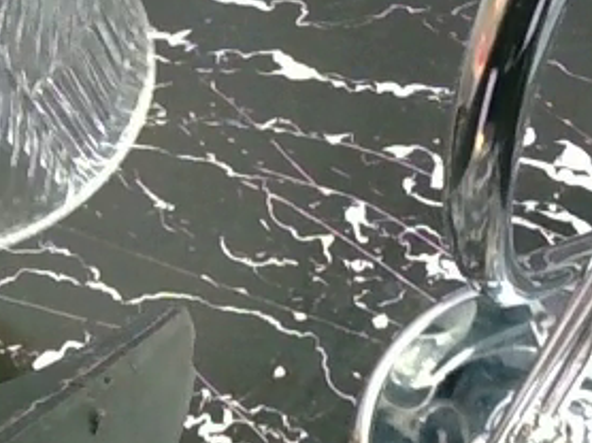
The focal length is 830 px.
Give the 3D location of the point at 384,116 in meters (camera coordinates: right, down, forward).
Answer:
(0.046, -0.054, 0.423)

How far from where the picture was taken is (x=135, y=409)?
0.126 meters

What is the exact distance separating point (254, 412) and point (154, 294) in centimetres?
7.6

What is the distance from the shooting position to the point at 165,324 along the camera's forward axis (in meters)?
0.139

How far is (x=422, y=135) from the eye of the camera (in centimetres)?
41.3

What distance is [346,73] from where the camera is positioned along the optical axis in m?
0.442

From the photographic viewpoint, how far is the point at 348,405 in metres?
0.350

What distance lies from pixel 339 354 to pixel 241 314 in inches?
1.95

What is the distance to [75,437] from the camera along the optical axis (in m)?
0.107

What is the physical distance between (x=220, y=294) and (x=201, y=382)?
4.1 centimetres

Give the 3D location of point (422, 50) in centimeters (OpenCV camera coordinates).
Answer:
(6.8, -9.2, 44.0)

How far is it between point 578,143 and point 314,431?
18.6 cm

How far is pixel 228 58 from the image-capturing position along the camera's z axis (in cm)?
46.1

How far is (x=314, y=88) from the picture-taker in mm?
441

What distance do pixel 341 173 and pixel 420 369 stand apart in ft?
0.380

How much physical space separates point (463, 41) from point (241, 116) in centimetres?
12.4

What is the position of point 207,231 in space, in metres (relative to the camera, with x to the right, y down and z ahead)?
(-0.040, 0.005, 0.408)

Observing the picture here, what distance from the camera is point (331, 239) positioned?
392mm
